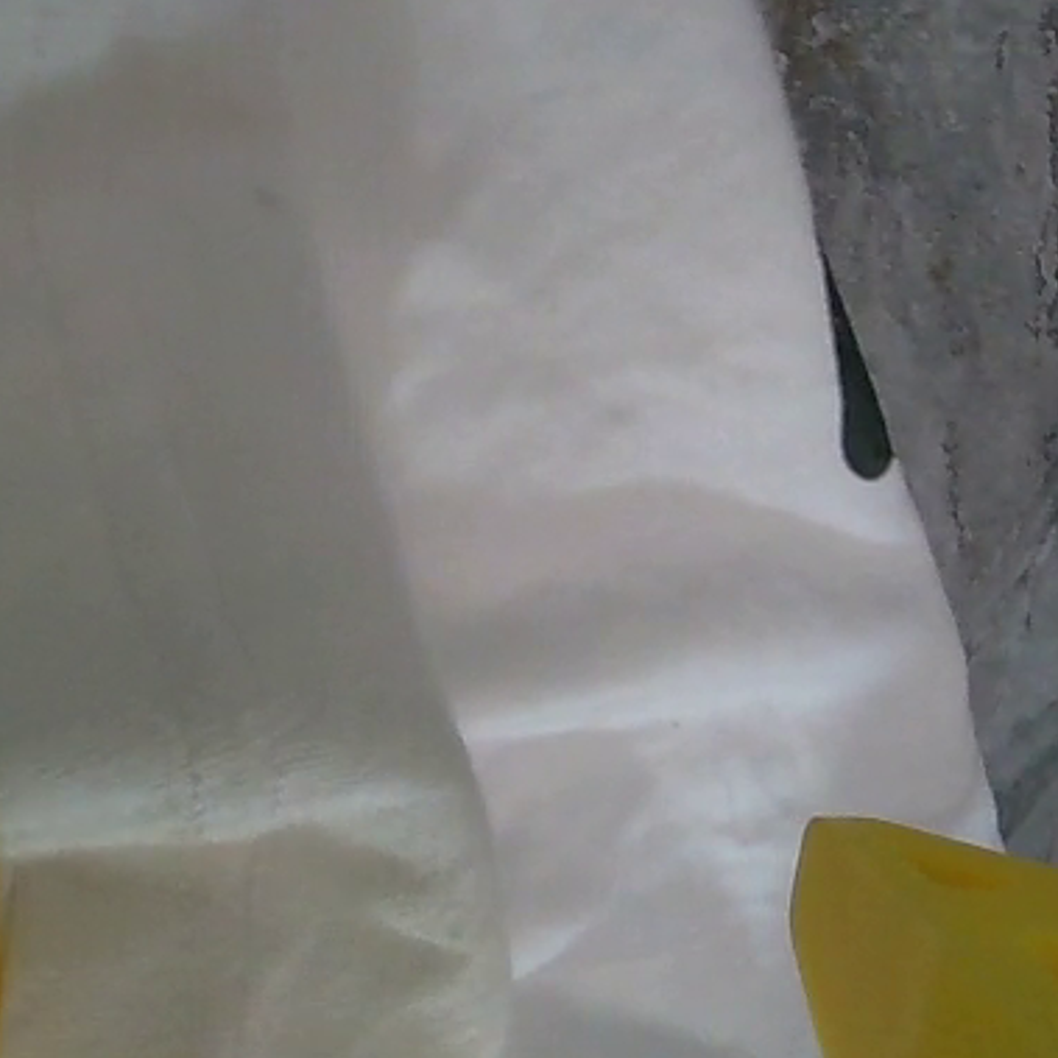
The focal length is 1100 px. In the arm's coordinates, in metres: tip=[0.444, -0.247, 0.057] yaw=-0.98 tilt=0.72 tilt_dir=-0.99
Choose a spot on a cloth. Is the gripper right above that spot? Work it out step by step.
Cloth: pixel (238, 914)
Spot straight below the gripper: (329, 812)
Gap right in the image: about -0.008 m
Gap up in the image: about -0.010 m
Image right, in the arm's axes = (cos(yaw), sin(yaw)) = (cos(-0.98), sin(-0.98)) = (0.557, -0.830)
Image up, in the arm's axes = (-sin(yaw), cos(yaw)) = (0.830, 0.557)
Move = gap right * image right + gap up * image up = -0.008 * (0.557, -0.830) + (-0.010) * (0.830, 0.557) = (-0.013, 0.001) m
Target = tip + move = (0.444, -0.247) + (-0.013, 0.001) = (0.431, -0.246) m
Length of the move = sqrt((-0.013)^2 + 0.001^2) = 0.013 m
Lined up (within 0.02 m)? 0.013 < 0.02, so yes
